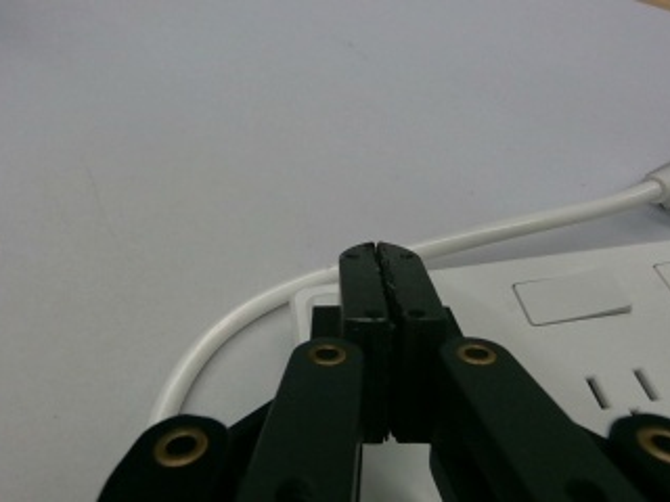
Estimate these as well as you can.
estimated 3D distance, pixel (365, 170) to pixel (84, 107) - 14.4cm.
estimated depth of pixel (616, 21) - 27.9cm.
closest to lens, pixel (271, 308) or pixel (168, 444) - Pixel (168, 444).
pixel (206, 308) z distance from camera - 15.1cm.
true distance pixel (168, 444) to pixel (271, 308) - 9.1cm.
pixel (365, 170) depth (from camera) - 19.4cm.
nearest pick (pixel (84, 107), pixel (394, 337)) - Pixel (394, 337).
